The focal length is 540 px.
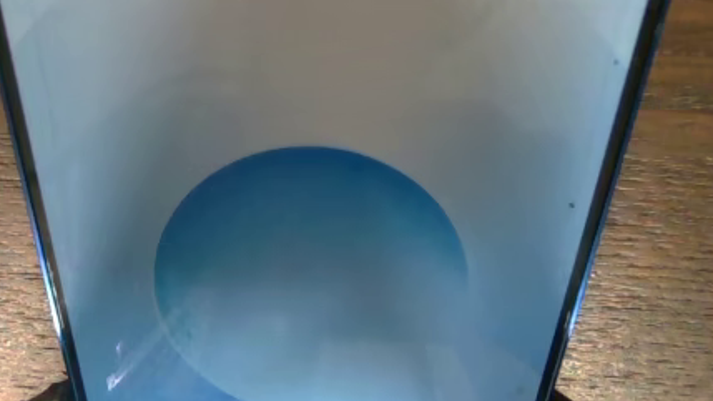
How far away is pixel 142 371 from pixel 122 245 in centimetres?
2.1

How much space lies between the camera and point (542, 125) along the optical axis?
0.065 m

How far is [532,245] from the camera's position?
0.071 m

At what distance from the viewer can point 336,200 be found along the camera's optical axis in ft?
0.219

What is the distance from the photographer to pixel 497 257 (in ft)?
0.235

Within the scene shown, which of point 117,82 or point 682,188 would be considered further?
point 682,188

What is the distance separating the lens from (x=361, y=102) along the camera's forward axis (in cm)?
6.2

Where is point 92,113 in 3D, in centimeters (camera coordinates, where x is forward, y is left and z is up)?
(6.1, 3.1, 1.0)

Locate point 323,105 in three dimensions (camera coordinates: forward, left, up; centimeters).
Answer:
(6.2, 0.4, 1.1)

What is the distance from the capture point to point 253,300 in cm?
7.2

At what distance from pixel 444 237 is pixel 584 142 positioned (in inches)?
0.78

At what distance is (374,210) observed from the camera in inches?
2.67

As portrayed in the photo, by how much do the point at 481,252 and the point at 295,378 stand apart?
0.105ft

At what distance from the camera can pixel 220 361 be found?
0.247ft

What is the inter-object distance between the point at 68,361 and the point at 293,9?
5.9 centimetres

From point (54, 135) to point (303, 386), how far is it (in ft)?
0.156

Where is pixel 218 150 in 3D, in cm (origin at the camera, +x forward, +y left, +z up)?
(6.4, 1.7, 0.6)

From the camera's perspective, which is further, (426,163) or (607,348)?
(607,348)

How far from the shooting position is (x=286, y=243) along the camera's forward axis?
6.9 centimetres

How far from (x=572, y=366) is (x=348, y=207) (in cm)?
5.4
